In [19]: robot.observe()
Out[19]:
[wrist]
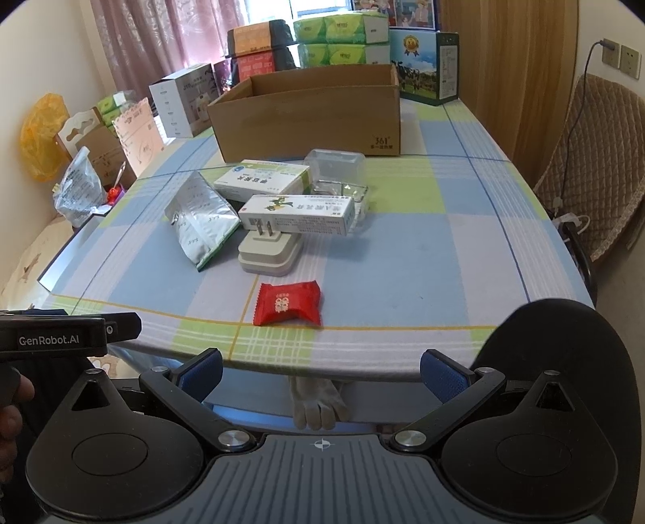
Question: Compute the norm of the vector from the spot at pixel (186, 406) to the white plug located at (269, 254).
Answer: They're about 257 mm apart.

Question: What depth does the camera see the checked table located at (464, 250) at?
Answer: It's about 323 mm away.

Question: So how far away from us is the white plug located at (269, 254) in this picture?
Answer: 316 mm, roughly.

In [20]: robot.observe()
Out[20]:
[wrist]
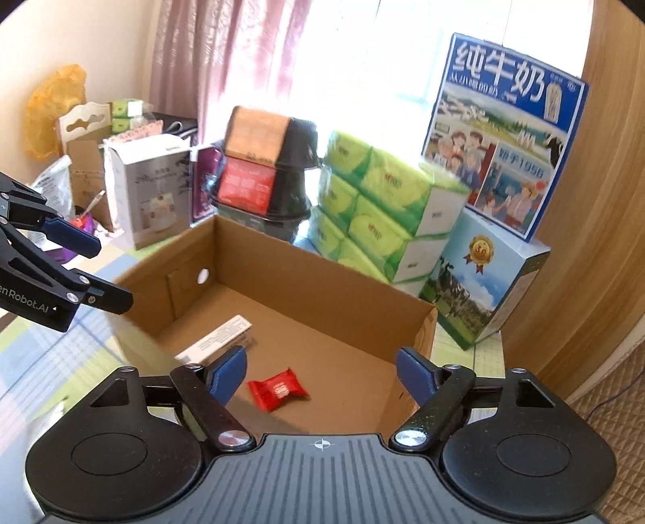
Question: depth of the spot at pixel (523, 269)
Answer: Approximately 369 mm.

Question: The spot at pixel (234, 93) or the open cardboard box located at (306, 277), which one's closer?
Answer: The open cardboard box located at (306, 277) is closer to the camera.

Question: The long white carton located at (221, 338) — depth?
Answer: 363 mm or so.

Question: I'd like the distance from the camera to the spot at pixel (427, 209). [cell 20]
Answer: It's about 364 mm away.

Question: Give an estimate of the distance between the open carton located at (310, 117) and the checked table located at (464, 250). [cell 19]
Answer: I get 323 mm.

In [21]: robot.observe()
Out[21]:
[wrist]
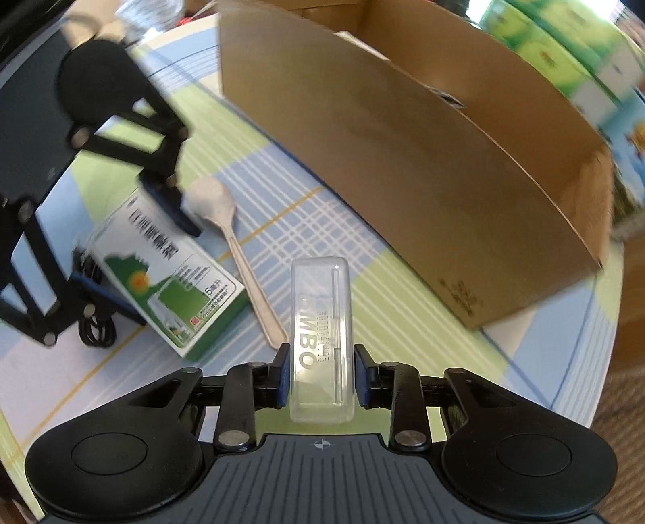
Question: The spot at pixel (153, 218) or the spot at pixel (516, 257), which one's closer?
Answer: The spot at pixel (516, 257) is nearer the lens.

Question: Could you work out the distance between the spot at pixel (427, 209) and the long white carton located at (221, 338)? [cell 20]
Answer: 309 mm

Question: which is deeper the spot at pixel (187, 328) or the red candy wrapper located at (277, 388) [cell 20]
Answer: The spot at pixel (187, 328), by depth.

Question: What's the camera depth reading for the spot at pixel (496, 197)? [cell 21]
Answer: Depth: 129 mm.

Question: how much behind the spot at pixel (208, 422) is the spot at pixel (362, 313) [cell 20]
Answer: 338 mm, approximately.

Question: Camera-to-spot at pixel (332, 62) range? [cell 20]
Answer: About 1174 mm from the camera.

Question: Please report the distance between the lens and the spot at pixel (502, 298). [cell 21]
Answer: Approximately 167 mm.

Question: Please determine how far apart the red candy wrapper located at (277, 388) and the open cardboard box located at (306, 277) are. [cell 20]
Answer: 151 mm

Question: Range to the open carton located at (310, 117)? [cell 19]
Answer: Around 448 mm.

